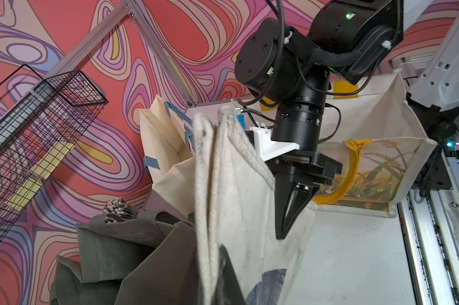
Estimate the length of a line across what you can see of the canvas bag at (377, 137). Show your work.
Actual span ≈ 27.4 cm
Edges: (369, 215), (384, 74)
Span in pixels = √((384 - 369)² + (215 - 74)²) = 142 px
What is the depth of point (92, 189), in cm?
62.4
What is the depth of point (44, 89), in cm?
49.6
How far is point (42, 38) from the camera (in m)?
0.531
